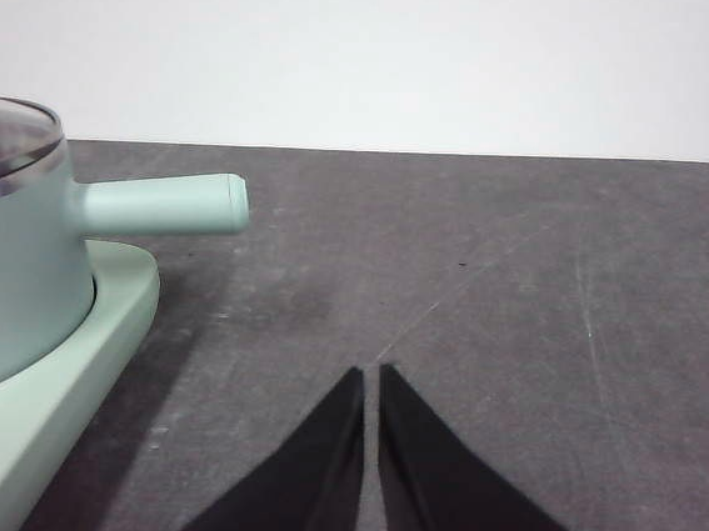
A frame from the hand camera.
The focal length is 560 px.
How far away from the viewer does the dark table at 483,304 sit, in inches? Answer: ~16.3 inches
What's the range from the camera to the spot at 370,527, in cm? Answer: ~25.5 centimeters
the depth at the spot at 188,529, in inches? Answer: ~2.8 inches
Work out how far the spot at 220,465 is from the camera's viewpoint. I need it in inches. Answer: ~11.2 inches
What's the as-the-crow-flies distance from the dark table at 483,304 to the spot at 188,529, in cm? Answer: ~36.3 centimeters
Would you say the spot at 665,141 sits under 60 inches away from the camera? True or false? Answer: true
